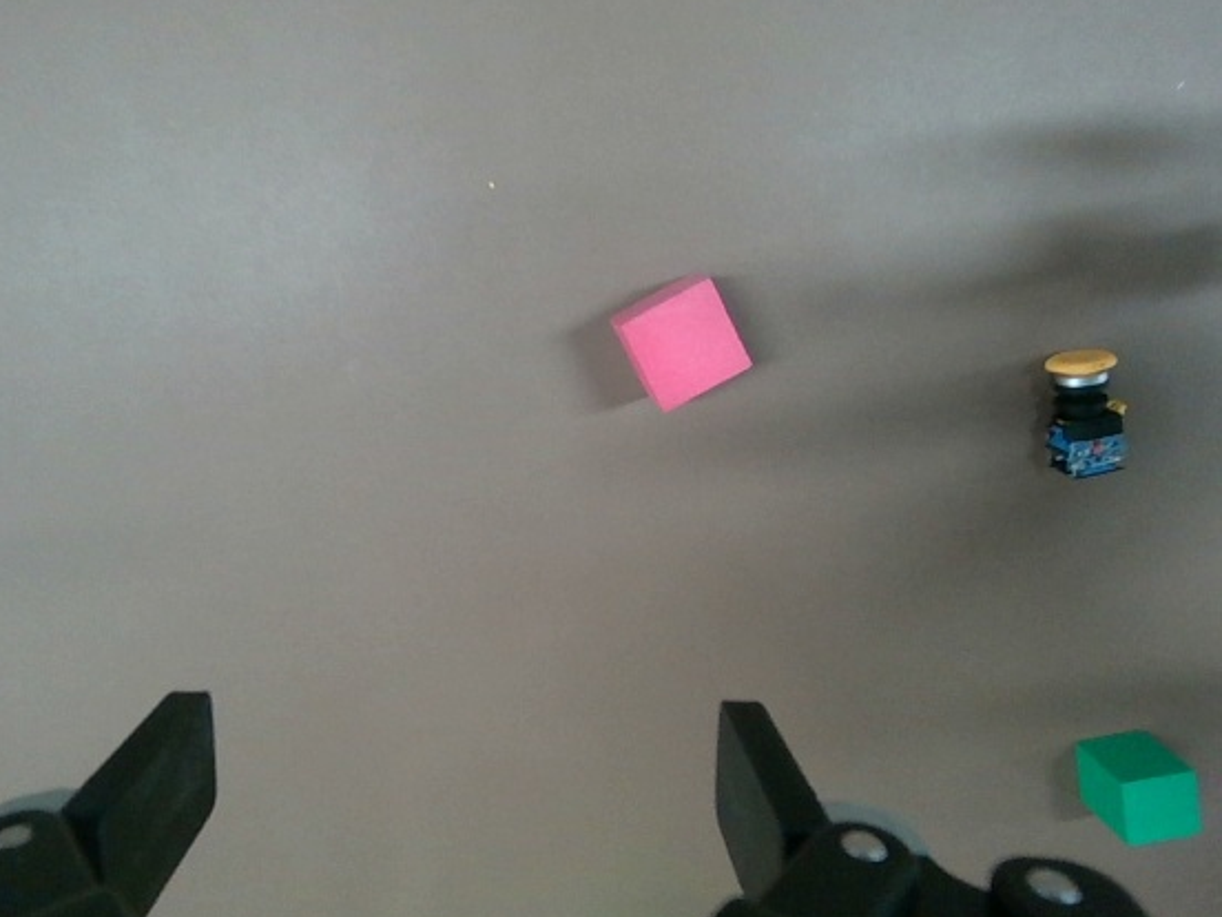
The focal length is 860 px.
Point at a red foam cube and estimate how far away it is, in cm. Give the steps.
Position in the image: (678, 335)
Edge pixels: (657, 293), (707, 389)
Size in pixels = √((707 - 657)² + (389 - 293)²) = 108 px
Real size ≈ 6.4 cm
Depth = focal length · real size / size in pixels = 860 · 6.4 / 108 = 51.0 cm
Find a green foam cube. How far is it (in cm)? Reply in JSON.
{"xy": [1141, 789], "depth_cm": 57.4}
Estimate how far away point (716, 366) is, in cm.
50.8
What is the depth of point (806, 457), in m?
0.579
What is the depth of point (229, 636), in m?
0.608
